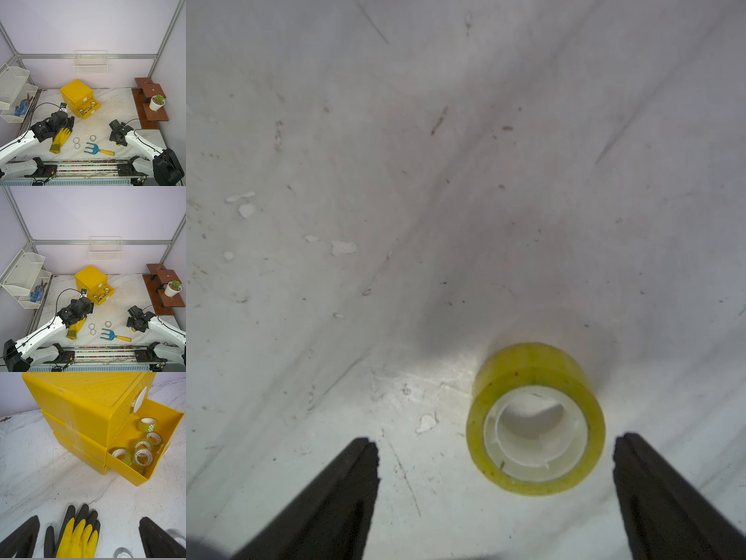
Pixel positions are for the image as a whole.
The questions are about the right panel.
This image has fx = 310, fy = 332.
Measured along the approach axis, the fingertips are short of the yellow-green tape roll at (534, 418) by 2.5 cm.
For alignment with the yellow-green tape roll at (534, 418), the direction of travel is right.
